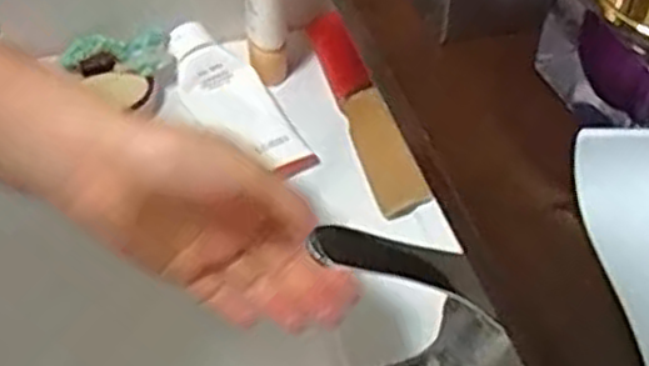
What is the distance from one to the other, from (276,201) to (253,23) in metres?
0.30

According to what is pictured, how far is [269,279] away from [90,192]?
10.5 cm

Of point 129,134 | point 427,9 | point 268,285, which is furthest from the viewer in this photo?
point 268,285

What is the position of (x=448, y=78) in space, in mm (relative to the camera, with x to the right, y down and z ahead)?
(43, -36, 311)

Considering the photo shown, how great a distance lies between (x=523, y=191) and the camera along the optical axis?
0.28 meters

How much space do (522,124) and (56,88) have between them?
21.1 centimetres

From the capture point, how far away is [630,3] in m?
0.27

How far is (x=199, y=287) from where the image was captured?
46.9 cm

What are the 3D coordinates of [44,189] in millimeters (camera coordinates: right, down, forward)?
(-120, 3, 404)

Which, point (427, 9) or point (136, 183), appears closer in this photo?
point (427, 9)

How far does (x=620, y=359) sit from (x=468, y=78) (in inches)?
4.61

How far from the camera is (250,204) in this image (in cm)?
41.8

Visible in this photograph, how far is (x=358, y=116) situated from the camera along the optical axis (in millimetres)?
689

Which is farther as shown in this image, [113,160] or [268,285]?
[268,285]

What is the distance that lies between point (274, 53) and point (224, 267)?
0.29m

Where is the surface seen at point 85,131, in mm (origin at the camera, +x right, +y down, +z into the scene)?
(-102, -22, 401)

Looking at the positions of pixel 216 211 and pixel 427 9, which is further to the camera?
pixel 216 211

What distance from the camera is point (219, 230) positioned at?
0.45 m

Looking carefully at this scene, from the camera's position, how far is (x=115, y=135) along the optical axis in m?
0.40

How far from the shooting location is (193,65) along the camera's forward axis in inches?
27.70

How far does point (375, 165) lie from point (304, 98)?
14.6 cm

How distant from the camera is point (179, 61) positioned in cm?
70.2

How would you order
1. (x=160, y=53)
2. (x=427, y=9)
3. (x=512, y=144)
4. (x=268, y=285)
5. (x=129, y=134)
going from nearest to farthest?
1. (x=512, y=144)
2. (x=427, y=9)
3. (x=129, y=134)
4. (x=268, y=285)
5. (x=160, y=53)
